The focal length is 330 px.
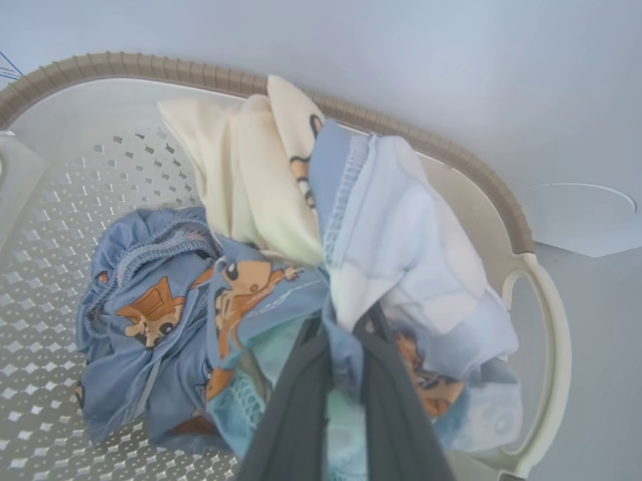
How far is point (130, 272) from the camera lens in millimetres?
225

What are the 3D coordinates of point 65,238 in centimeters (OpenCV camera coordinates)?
(-16.1, -0.2, 21.8)

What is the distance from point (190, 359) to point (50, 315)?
0.296 feet

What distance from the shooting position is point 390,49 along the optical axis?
0.444 feet

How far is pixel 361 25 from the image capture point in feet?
0.421

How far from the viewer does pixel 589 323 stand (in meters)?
0.301

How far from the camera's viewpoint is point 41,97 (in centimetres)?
17.0

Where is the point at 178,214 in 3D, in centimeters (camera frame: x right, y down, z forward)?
(-10.4, -1.9, 25.2)

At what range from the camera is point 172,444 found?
237 mm

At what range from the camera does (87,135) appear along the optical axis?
0.198m

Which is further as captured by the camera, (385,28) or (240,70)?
(240,70)

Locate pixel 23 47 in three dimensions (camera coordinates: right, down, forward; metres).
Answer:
(-0.170, -0.110, 0.190)

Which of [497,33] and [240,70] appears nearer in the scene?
[497,33]

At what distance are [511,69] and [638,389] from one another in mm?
358

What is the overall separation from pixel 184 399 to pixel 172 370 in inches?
0.90

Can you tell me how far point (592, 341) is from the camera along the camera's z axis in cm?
29.7

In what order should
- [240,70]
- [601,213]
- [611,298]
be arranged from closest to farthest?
[240,70] < [601,213] < [611,298]

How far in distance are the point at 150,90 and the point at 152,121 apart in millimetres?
27

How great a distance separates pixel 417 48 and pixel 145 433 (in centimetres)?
28.9

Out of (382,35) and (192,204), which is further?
(192,204)

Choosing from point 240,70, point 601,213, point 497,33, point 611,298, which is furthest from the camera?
point 611,298

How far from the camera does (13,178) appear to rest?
0.176m

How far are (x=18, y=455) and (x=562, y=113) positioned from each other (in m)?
0.319
